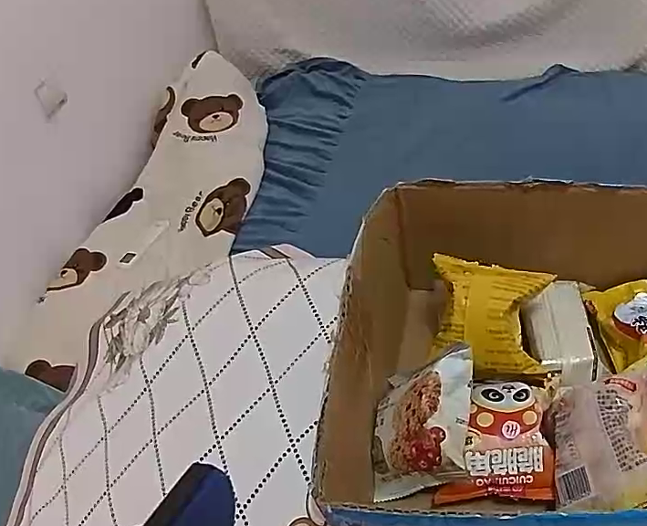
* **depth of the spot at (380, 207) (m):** 0.384
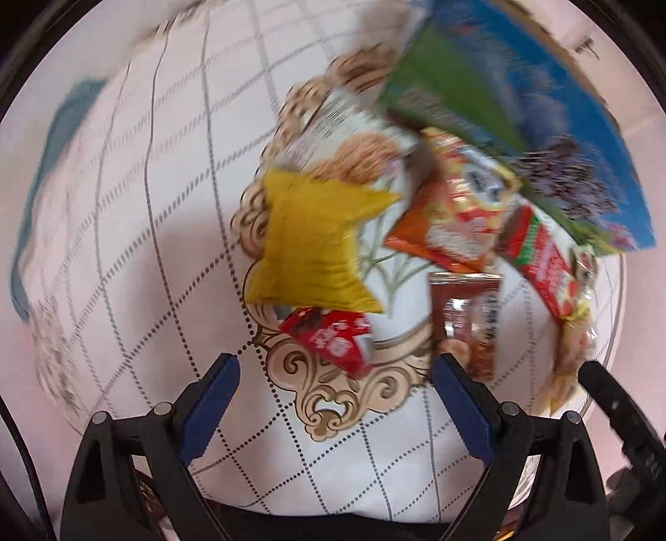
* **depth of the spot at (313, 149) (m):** 0.156
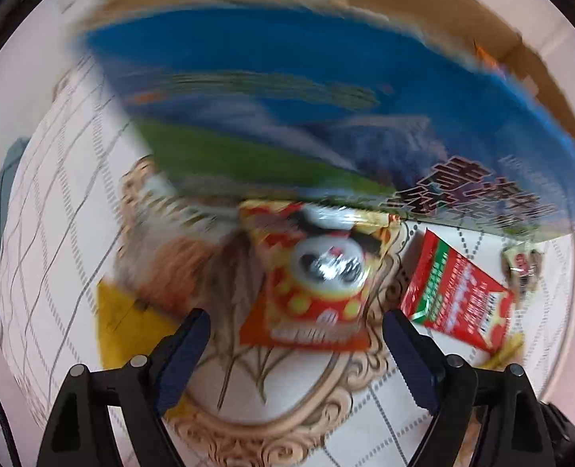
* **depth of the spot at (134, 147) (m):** 0.157
